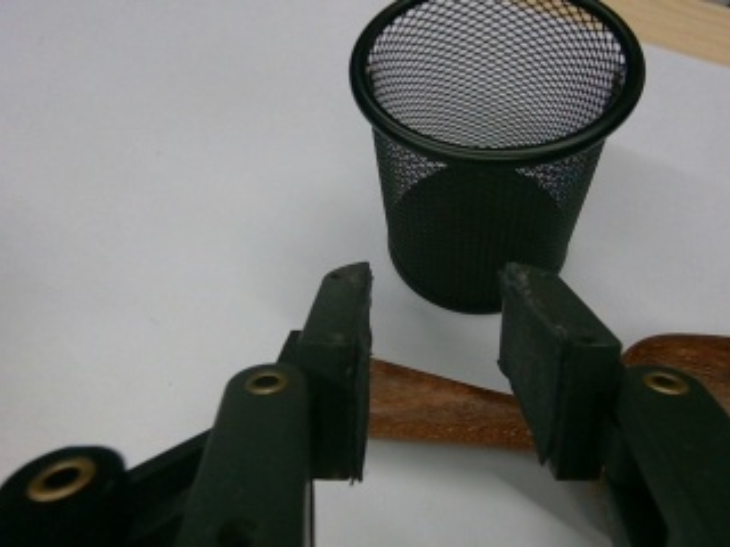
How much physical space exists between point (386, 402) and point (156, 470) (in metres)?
0.112

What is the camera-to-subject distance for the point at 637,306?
204 millimetres

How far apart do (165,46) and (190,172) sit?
0.128m

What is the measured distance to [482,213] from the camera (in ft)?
0.513

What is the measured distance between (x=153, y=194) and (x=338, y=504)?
190mm

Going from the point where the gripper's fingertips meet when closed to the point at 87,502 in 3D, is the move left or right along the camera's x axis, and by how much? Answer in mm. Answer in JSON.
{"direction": "left", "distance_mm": 48}

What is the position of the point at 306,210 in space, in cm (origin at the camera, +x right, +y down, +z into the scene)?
(-2.9, -3.2, 25.5)

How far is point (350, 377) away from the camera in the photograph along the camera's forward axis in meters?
0.075

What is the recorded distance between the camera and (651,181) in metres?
0.237

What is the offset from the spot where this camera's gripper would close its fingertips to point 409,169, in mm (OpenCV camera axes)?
(-2, -38, 39)

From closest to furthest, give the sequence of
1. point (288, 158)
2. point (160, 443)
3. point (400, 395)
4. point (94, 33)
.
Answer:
point (400, 395), point (160, 443), point (288, 158), point (94, 33)

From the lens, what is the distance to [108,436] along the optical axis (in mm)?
207

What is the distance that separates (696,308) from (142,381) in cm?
23.7

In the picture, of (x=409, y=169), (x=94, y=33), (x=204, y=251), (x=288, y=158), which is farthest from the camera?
(x=94, y=33)

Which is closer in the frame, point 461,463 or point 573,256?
point 461,463

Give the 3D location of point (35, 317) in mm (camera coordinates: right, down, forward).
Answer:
(-155, 21, 243)

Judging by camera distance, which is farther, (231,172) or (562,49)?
(231,172)

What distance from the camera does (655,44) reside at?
299mm

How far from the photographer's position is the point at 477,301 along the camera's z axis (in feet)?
0.671

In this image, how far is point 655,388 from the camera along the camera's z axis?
0.208 ft

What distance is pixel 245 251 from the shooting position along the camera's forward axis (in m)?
0.247

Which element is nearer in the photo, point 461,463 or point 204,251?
point 461,463

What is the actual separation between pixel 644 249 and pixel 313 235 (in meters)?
0.155

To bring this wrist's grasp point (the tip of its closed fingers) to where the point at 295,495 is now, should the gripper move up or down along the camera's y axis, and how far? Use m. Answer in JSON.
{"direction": "down", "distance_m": 0.018}

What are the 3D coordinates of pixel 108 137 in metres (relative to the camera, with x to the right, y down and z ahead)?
(-0.153, -0.081, 0.305)

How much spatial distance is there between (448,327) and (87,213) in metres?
0.202

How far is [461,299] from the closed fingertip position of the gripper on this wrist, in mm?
97
